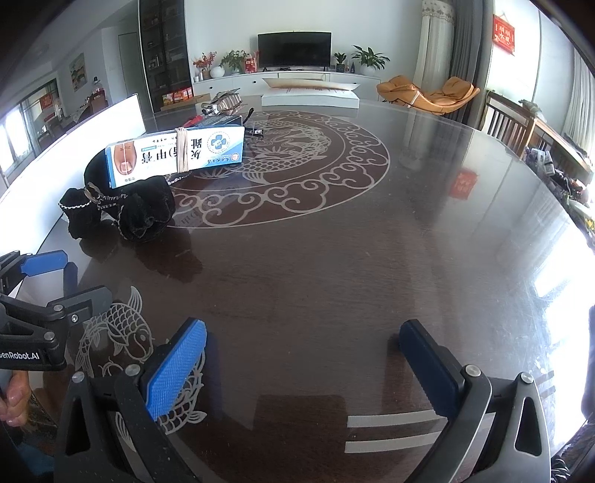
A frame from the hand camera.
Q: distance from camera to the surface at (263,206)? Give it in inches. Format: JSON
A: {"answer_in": 7.4}
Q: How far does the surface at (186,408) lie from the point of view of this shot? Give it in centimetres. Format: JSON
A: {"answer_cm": 8.8}
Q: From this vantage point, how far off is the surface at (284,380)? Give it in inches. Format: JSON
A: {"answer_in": 4.1}
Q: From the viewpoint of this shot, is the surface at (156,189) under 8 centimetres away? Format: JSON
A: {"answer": false}
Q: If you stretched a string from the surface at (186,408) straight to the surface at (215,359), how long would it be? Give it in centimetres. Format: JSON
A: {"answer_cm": 3.4}
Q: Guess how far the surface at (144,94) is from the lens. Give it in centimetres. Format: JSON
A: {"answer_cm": 258.6}
